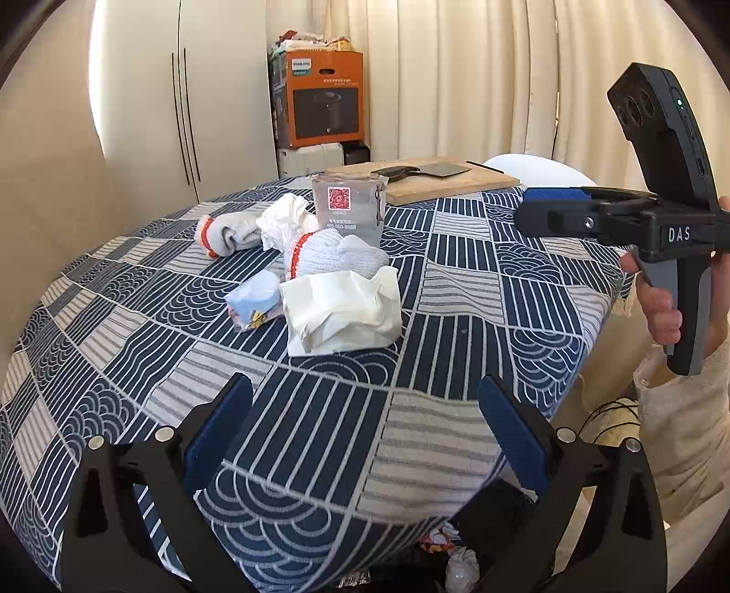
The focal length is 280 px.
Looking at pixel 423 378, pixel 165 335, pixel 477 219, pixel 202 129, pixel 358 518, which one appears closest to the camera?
pixel 358 518

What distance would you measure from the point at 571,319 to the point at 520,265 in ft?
0.29

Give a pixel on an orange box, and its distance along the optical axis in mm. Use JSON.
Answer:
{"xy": [326, 98], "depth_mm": 1163}

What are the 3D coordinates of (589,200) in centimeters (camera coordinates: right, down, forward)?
(10.7, -4.6, 9.6)

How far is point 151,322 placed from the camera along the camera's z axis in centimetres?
20.5

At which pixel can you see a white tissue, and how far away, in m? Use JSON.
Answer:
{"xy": [285, 224], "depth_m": 0.257}

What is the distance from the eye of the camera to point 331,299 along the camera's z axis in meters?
0.16

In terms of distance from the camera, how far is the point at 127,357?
170 mm

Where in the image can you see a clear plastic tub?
(347, 210)

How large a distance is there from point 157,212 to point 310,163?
889mm

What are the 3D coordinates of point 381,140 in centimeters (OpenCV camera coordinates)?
(9.3, -82.9, 133.1)

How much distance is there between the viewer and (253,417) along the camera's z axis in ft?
0.46

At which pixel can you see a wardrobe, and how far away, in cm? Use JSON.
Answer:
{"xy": [183, 101], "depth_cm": 95.0}

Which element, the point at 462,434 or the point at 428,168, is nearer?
the point at 462,434

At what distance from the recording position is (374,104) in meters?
1.23

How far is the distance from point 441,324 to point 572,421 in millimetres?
993

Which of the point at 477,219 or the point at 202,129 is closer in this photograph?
the point at 477,219

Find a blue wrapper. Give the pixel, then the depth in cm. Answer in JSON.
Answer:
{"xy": [253, 299], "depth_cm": 19.4}

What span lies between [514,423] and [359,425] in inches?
3.34

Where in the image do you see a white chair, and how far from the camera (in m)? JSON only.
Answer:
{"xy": [539, 167], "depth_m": 0.544}

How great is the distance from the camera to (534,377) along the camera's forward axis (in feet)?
0.51

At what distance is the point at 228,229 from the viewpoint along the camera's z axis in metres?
0.26

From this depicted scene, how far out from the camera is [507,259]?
10.79 inches
